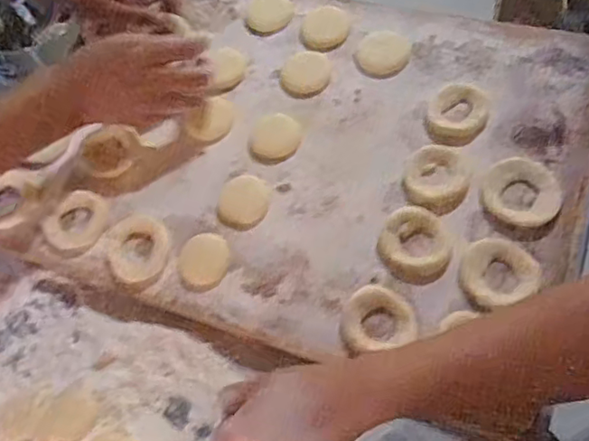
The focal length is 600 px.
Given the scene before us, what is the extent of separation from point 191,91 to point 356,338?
307 millimetres

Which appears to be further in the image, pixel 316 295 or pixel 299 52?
pixel 299 52

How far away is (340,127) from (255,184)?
0.372 feet

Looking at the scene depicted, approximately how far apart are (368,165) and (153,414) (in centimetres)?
31.6

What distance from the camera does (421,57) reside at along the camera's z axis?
676mm

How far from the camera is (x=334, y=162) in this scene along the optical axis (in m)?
0.62

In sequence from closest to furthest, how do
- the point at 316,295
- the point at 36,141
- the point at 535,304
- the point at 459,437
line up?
1. the point at 535,304
2. the point at 459,437
3. the point at 316,295
4. the point at 36,141

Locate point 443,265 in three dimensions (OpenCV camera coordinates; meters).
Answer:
(0.135, 0.041, 0.543)

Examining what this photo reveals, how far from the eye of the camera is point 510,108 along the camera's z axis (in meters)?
0.62

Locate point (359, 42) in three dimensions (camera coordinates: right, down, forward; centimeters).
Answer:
(7.3, -20.2, 68.1)

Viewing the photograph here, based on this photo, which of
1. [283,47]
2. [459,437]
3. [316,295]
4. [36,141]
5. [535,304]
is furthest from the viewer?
[283,47]

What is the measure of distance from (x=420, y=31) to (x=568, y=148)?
0.21m

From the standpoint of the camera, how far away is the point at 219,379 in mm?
552

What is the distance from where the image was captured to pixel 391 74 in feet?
2.20

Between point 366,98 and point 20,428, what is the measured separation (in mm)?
472

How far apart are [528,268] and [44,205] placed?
18.99 inches

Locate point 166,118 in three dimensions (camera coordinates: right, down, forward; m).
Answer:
(-0.137, -0.109, 0.644)

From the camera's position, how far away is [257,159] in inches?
24.85

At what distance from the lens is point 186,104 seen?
2.112 ft

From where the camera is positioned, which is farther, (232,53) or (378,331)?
(232,53)

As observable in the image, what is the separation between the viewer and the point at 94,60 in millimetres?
600

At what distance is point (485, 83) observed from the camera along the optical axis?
2.095ft

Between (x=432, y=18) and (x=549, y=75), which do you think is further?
(x=432, y=18)
